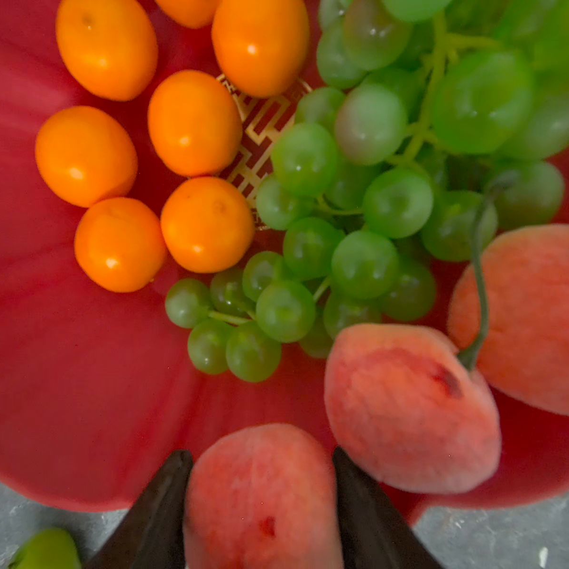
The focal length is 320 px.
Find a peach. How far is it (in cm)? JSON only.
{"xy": [262, 484], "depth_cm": 7.3}
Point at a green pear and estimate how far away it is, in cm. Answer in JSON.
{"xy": [53, 544], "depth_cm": 14.9}
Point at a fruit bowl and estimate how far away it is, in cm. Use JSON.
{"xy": [69, 390], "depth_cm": 11.5}
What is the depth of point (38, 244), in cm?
12.4
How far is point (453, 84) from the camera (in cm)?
7.0
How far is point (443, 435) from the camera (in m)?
0.071
